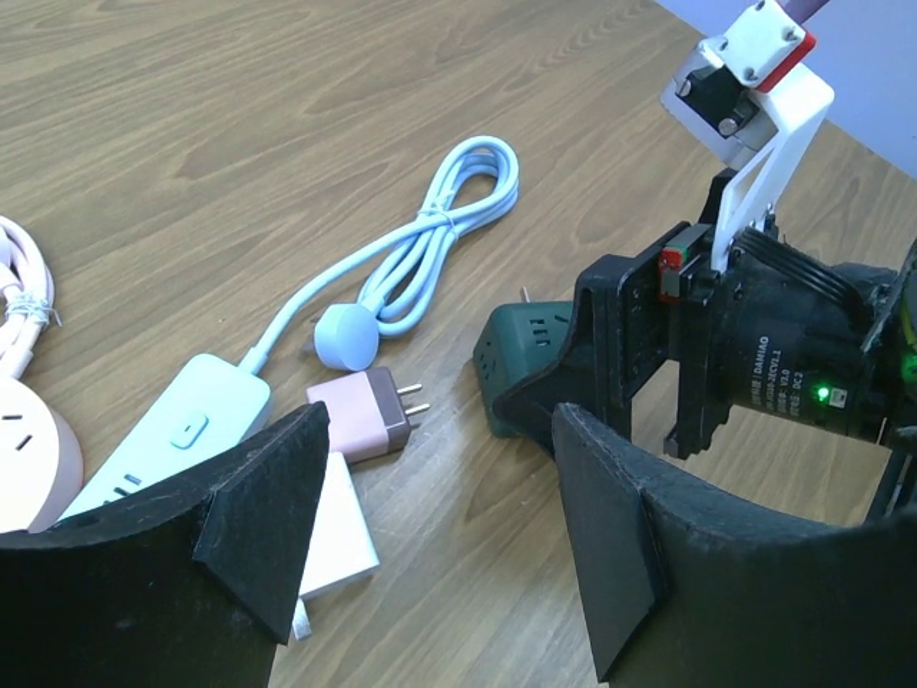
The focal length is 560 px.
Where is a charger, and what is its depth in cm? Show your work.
Pixel: (358, 416)
Edges: (358, 372), (385, 454)
Span in pixels = √((385 - 358)² + (454 - 372)²) = 86 px
Physical span ≈ 4.4 cm
Depth = focal length × physical span / span in pixels = 560 × 4.4 / 86 = 28.7 cm
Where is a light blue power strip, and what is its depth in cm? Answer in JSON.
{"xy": [165, 437], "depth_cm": 25.3}
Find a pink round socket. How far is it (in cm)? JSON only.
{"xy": [25, 452], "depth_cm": 23.6}
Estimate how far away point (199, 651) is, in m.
0.08
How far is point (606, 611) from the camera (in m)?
0.10
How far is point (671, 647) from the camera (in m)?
0.07
